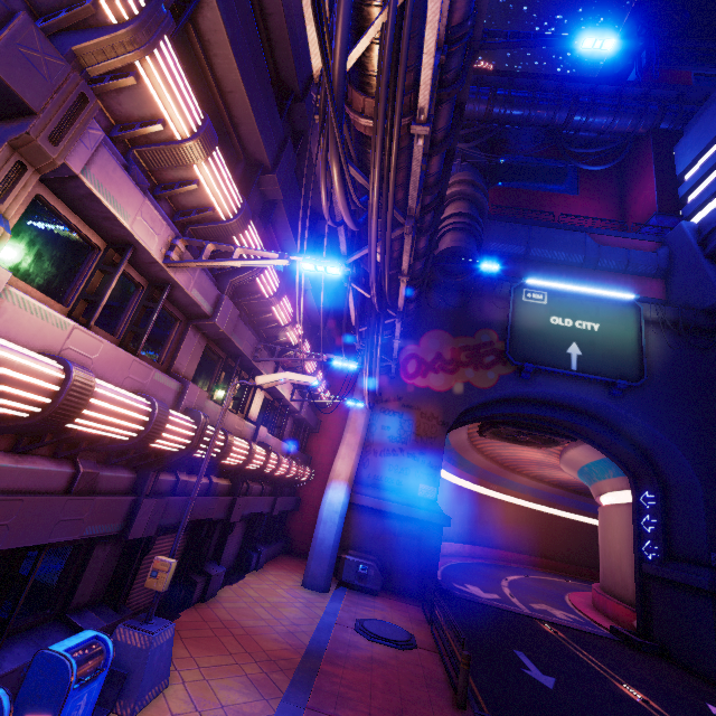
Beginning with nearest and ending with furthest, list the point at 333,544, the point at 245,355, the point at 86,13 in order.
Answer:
the point at 86,13 < the point at 245,355 < the point at 333,544

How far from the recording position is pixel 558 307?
22.1 m

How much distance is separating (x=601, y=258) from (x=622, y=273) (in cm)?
189

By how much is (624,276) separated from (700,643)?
21.3 metres

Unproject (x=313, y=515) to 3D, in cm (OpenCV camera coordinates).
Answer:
(-260, 924, 2105)

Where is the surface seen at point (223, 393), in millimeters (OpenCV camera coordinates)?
(-4219, 1103, 11203)

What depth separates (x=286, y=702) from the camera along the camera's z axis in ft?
22.8

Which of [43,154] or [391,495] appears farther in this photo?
[391,495]

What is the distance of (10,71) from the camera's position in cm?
353

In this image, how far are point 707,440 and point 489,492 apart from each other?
3300 centimetres

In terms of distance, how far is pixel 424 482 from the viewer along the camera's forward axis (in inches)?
766

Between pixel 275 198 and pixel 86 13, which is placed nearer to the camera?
pixel 86 13

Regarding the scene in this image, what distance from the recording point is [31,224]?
16.2 ft

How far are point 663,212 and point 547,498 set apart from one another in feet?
132

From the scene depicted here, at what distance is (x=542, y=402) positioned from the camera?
2297 cm

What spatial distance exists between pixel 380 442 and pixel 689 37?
71899mm

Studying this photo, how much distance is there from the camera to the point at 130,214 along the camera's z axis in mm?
5633

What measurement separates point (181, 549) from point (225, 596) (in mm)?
2722

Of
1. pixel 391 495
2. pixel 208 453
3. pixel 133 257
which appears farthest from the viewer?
pixel 391 495

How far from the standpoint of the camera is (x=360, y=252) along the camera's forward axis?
1056 cm

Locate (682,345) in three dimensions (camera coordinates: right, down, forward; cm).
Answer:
(1948, -77, 2145)

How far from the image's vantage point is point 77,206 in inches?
204
